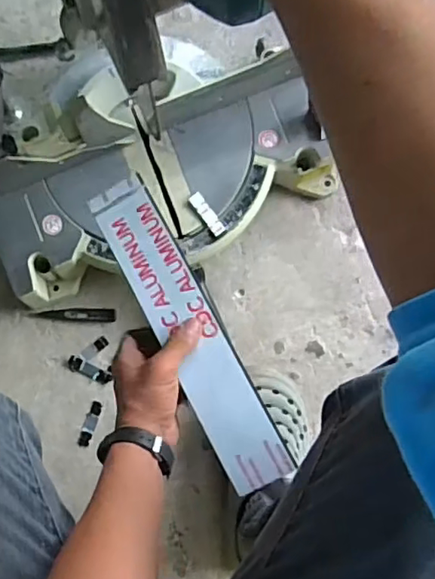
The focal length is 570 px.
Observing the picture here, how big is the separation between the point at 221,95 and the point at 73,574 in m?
0.60

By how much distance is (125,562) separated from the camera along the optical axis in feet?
1.26

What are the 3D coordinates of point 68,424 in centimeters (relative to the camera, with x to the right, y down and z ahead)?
(-21.6, 20.1, 78.3)

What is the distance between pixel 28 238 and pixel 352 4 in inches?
22.60

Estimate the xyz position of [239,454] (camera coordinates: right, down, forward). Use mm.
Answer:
(19, 163, 526)

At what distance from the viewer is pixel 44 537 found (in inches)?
16.47

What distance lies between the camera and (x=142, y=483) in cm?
45.7

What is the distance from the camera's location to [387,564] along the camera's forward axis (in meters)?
0.32

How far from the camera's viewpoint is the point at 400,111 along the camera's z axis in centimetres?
24.0

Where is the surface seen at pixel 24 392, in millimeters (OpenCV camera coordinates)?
(-281, 156, 786)

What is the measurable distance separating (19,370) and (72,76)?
0.40 meters

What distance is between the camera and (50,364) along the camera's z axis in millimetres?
787

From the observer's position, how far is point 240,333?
79.9 cm

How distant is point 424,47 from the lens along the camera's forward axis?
0.24 m

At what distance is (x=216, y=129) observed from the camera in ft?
2.62
